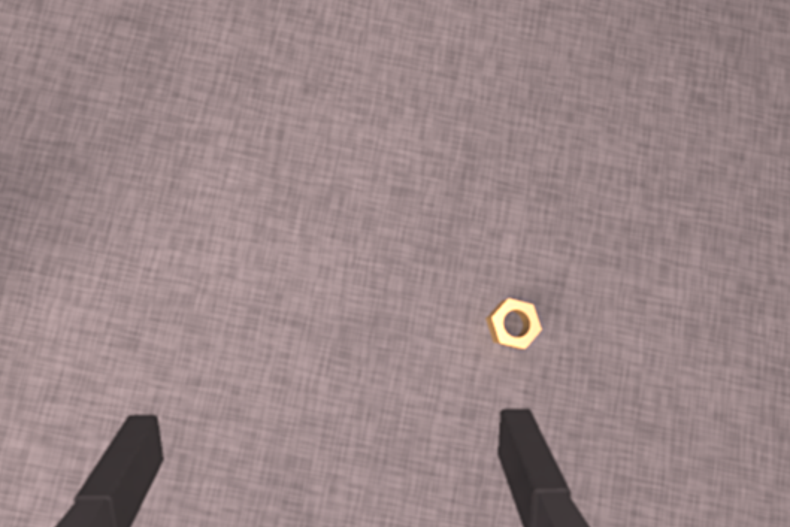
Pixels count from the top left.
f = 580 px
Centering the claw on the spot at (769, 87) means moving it 28 centimeters to the right and 8 centimeters up.
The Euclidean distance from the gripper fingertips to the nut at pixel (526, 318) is 21 centimeters.
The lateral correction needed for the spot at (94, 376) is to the left.
